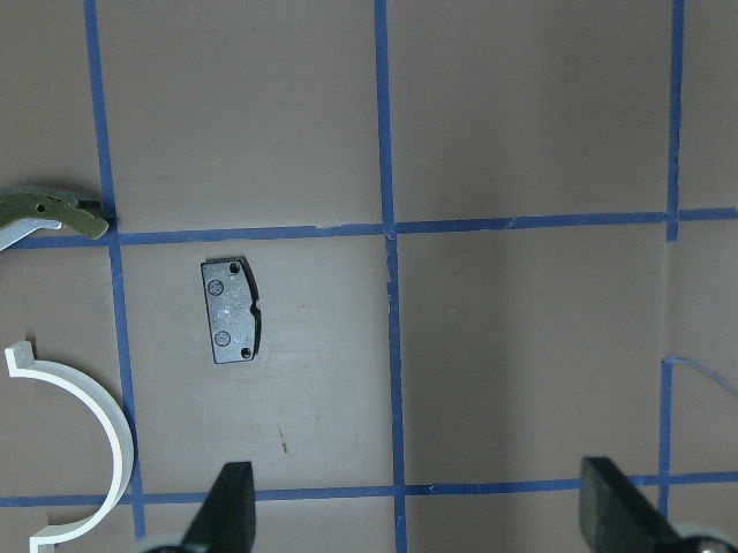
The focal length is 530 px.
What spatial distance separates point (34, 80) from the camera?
446 millimetres

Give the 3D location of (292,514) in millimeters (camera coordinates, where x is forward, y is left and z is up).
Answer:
(492, 73, -217)

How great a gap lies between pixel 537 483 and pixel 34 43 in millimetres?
579

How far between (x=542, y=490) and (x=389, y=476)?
140mm

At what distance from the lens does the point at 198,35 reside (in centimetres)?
44.1

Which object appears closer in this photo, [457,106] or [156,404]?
[457,106]

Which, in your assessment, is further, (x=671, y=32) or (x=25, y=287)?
(x=25, y=287)

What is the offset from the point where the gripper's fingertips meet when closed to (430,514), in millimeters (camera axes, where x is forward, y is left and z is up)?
(331, -41, -159)

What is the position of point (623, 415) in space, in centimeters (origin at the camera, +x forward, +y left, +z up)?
(47.8, -22.5, -12.2)

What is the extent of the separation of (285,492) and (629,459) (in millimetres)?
314

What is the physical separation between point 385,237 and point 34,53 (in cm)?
33.1

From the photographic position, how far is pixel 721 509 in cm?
48.8

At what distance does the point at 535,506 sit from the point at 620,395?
0.418 feet

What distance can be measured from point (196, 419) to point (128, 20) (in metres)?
0.346

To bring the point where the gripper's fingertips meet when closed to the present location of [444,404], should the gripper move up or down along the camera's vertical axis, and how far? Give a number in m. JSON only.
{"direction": "down", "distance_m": 0.056}

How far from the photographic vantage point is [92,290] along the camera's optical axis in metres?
0.468

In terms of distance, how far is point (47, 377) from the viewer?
0.455 m

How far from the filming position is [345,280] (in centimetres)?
46.5

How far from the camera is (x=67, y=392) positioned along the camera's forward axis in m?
0.479

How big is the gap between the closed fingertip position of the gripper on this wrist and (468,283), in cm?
31.7

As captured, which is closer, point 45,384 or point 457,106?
point 457,106

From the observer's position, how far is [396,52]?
441 millimetres

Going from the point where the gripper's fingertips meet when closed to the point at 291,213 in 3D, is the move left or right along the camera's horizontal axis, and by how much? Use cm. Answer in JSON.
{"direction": "left", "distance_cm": 8.2}

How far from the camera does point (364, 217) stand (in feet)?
1.504

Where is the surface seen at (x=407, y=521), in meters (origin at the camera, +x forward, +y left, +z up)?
(0.492, -0.033, -0.224)
